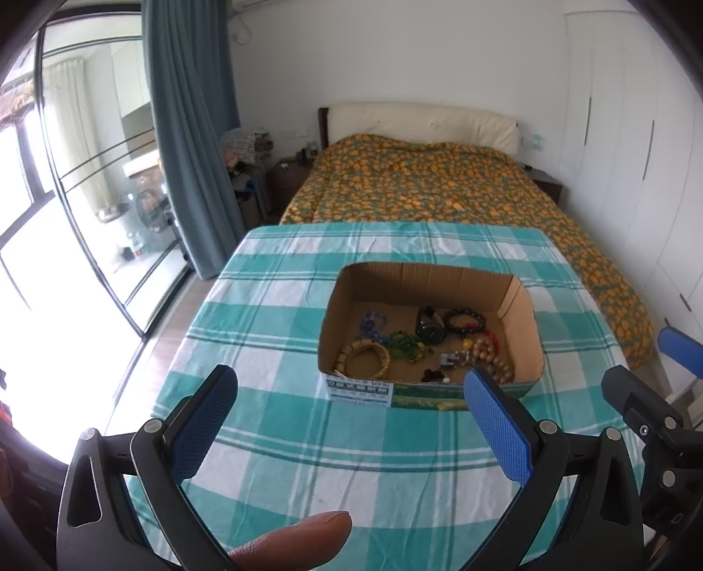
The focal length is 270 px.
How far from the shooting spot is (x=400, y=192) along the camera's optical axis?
1545 mm

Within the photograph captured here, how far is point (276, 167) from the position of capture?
87.39 inches

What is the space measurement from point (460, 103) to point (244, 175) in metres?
1.93

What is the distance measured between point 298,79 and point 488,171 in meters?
1.75

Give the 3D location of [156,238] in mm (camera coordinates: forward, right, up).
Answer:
(2032, -1795, 486)

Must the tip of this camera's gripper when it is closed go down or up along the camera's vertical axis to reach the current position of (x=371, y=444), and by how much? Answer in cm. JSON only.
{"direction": "down", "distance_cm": 16.2}

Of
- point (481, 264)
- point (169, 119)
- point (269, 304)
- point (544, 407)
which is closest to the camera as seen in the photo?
point (544, 407)

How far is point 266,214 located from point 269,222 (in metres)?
0.10

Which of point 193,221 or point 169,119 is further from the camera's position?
point 193,221

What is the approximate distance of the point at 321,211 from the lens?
1.41 meters

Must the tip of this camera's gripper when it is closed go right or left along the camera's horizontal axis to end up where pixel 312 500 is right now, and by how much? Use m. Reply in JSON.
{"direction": "left", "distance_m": 0.044}

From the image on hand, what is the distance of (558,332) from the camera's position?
39.4 cm

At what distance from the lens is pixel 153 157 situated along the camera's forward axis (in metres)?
1.67

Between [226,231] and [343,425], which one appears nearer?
[343,425]

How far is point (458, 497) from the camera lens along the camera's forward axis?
0.24 m

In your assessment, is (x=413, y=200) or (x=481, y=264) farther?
(x=413, y=200)

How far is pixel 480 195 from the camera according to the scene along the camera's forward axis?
1493mm

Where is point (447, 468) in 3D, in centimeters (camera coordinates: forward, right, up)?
(27.1, 12.3, -22.2)

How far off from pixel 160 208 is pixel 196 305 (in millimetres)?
968

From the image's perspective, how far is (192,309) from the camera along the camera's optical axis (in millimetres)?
1601

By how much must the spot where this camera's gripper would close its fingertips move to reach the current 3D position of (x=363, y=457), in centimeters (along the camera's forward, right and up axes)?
(16.4, 1.9, -17.5)

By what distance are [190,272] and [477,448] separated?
86.13 inches

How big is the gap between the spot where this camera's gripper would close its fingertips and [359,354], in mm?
282

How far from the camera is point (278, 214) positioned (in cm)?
242.7

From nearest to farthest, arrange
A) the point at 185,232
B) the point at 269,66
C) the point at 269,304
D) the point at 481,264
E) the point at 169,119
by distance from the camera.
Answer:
1. the point at 269,304
2. the point at 481,264
3. the point at 169,119
4. the point at 185,232
5. the point at 269,66

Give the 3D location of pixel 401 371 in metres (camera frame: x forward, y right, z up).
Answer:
(0.379, 0.077, -0.117)

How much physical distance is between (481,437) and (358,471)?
16.8cm
